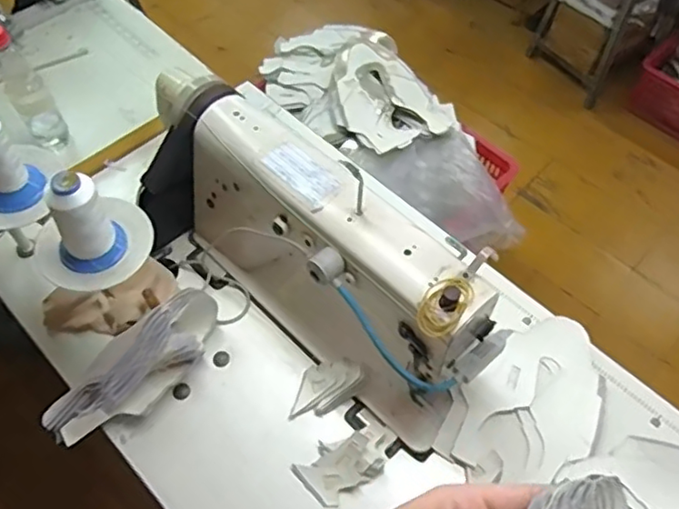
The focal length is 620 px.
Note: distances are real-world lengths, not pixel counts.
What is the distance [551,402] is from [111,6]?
990mm

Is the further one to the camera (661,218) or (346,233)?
(661,218)

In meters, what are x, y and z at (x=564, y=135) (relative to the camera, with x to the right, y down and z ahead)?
(0.699, -0.368, 1.919)

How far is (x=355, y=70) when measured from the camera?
1.192m

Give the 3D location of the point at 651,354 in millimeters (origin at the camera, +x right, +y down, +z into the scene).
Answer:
(818, 261, 1625)

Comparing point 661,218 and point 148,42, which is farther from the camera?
point 661,218

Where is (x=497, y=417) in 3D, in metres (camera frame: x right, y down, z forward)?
(0.198, 0.204, 0.775)

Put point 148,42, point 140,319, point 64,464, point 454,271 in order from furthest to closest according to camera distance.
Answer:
1. point 64,464
2. point 148,42
3. point 140,319
4. point 454,271

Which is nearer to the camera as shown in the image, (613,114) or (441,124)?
(441,124)

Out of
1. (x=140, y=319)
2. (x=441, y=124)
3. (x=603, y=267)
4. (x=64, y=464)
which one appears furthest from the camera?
(x=603, y=267)

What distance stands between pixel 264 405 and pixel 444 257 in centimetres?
31.4

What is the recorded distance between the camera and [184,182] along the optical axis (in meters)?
0.846

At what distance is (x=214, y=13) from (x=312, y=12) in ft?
1.096

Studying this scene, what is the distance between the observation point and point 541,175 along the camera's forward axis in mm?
1862

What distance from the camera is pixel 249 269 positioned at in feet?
2.909

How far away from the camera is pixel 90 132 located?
965mm

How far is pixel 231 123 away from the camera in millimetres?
765

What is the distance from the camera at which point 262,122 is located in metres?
0.764

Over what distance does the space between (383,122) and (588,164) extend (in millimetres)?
969

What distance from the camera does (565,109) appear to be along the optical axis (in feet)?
6.389

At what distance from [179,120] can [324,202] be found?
24.1 centimetres

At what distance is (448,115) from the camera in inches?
49.28

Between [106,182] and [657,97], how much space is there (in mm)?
1623
